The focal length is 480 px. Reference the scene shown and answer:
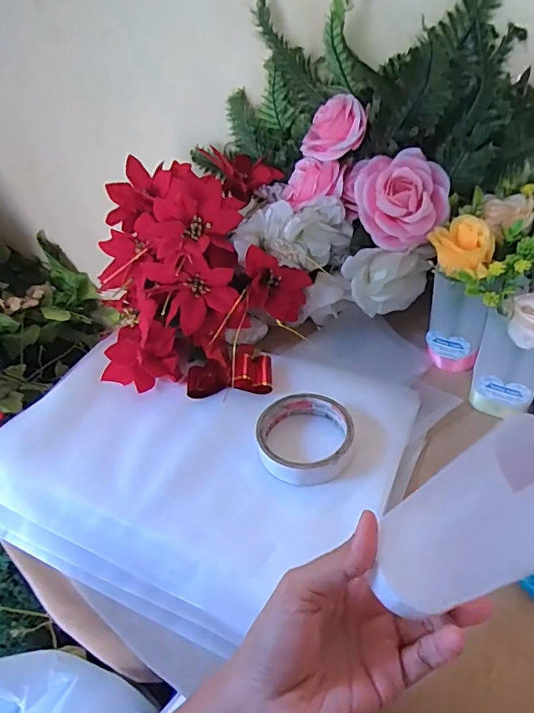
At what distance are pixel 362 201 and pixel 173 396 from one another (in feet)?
0.936

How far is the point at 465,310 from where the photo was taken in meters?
0.486

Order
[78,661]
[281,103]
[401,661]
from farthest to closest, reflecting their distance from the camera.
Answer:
[78,661]
[281,103]
[401,661]

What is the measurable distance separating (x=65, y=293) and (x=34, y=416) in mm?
748

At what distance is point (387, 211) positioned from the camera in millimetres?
489

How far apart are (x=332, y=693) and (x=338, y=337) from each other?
0.365 meters

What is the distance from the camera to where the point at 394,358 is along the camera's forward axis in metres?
0.531

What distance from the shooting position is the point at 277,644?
0.244m

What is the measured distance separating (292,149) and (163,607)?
0.512 metres

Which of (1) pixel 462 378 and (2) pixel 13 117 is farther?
(2) pixel 13 117

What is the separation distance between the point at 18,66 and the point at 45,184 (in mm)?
225

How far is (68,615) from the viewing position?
569 mm

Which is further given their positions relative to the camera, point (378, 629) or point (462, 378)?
point (462, 378)

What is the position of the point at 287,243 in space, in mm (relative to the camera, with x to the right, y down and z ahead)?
(23, -125, 535)

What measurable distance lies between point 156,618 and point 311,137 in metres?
0.497

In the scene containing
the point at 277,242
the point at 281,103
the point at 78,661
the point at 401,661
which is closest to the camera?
the point at 401,661

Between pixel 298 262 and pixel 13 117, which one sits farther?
pixel 13 117

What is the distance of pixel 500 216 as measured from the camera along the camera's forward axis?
1.497 feet

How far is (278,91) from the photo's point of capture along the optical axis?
58.6cm

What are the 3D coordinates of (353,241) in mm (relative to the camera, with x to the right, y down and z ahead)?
(97, -128, 542)

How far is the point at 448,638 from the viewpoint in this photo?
0.241 meters

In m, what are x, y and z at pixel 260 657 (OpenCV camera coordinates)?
(-0.004, 0.154, 0.247)

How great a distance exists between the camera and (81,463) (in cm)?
45.8
